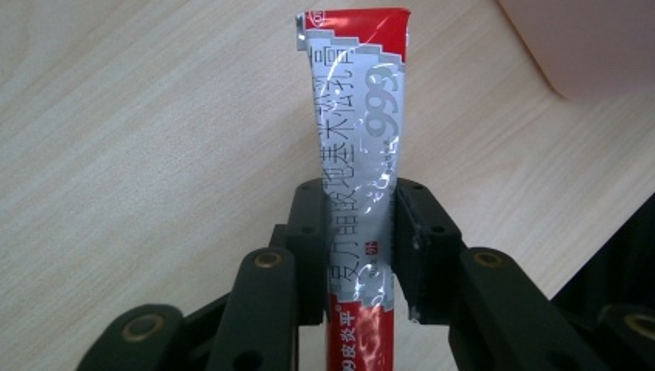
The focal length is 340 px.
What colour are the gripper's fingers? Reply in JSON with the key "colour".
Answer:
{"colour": "black"}
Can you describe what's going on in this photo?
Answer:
A black gripper is holding a shiny red and silver tube with Chinese writing over a light wood-grain surface. Part of a plain pinkish object shows in the upper right corner, and there is a dark area at the lower right.
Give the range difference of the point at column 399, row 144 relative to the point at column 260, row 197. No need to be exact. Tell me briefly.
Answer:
My estimate is -5 cm.
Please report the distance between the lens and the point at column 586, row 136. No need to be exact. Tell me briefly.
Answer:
I'd estimate 18 cm.
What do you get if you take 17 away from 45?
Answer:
28
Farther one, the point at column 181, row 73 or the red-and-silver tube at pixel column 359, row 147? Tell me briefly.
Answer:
The point at column 181, row 73 lies farther out.
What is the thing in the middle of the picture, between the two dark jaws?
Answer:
It is a tube of ointment or cream with Chinese writing and the number 999 on it.
